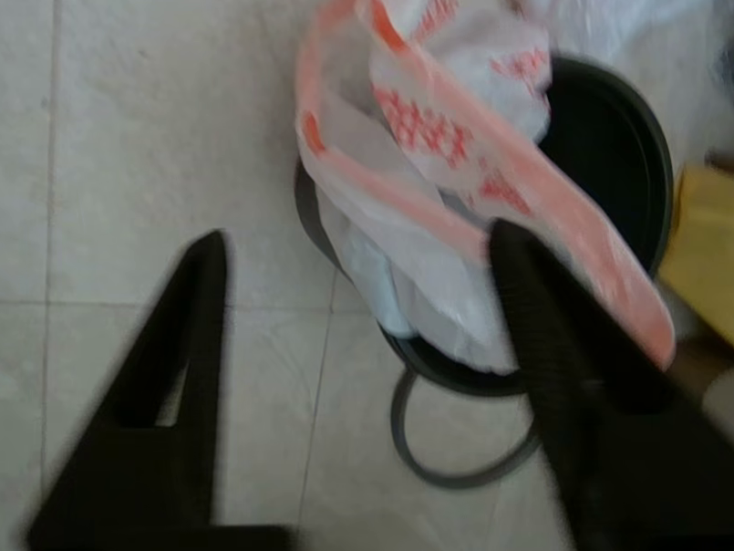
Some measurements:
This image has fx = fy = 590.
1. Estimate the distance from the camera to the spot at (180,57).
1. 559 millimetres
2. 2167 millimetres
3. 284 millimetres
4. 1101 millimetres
1
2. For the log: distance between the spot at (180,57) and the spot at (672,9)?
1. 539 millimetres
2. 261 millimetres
1
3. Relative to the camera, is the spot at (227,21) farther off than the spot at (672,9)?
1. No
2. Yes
1
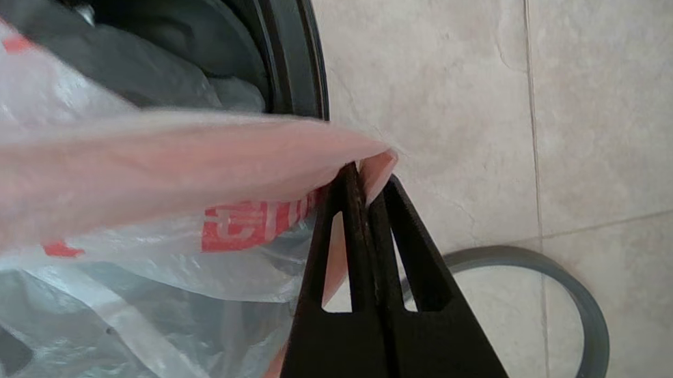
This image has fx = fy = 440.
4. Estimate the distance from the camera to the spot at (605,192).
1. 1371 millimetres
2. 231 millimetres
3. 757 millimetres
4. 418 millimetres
4
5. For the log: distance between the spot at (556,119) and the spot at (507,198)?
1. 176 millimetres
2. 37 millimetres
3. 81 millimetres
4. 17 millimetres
3
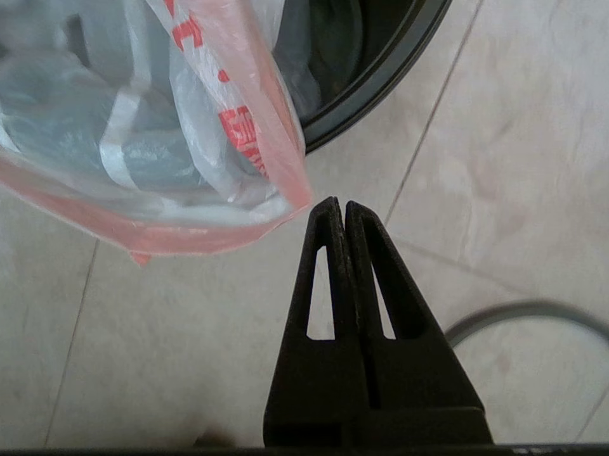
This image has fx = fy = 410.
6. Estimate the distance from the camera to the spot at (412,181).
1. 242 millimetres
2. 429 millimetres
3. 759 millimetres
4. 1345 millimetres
2
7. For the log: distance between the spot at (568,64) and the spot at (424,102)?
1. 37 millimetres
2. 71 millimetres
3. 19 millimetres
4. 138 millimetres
4
